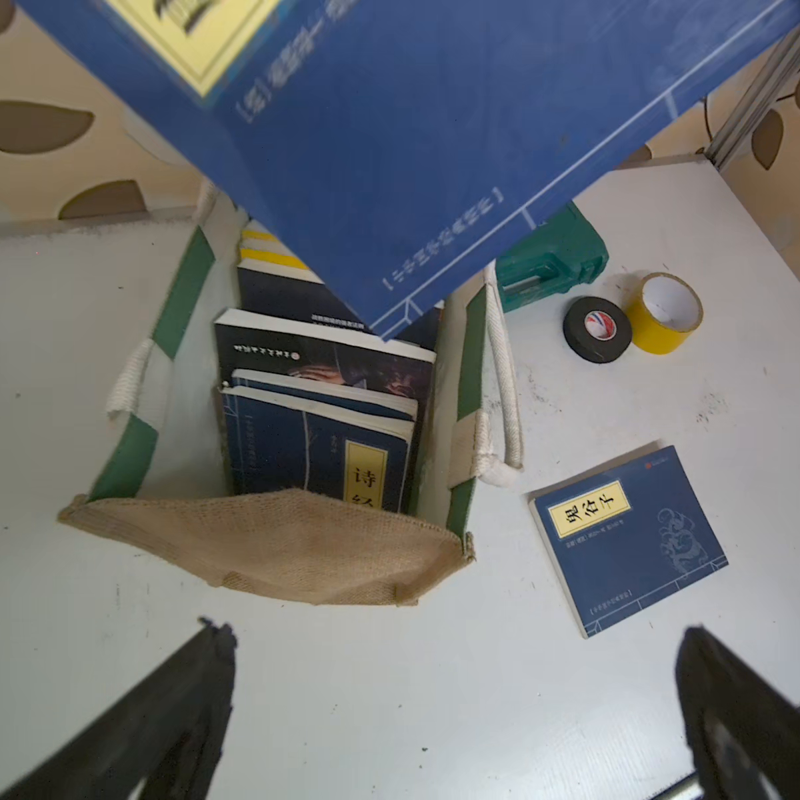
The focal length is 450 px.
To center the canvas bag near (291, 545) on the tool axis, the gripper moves 3.6 in to the left and 3.6 in down.
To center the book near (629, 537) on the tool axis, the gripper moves 7.2 in to the right and 9.6 in down.
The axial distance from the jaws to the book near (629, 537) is 11.5 in.
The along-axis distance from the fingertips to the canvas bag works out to 4.8 in.
